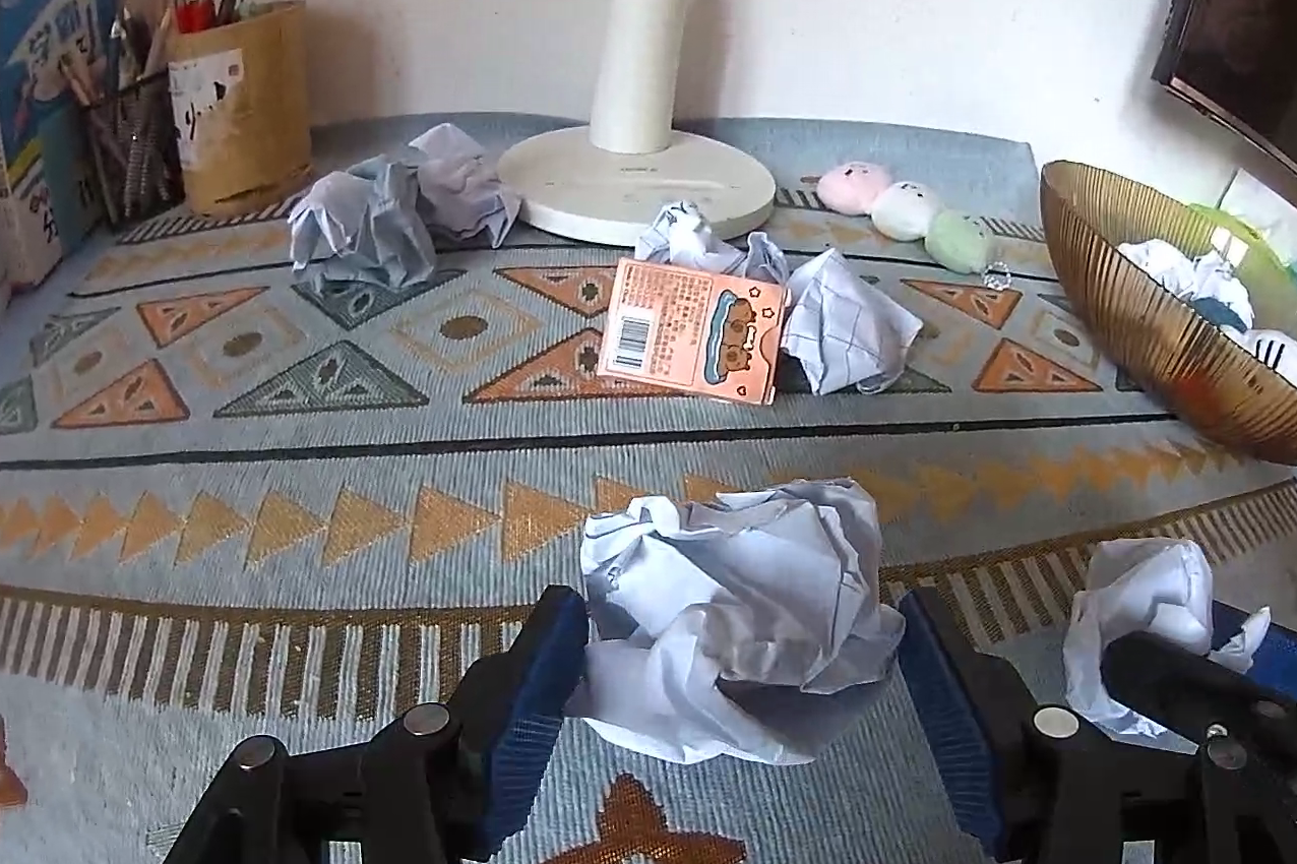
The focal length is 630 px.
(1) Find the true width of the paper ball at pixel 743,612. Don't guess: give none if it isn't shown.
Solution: That'd be about 55 mm.
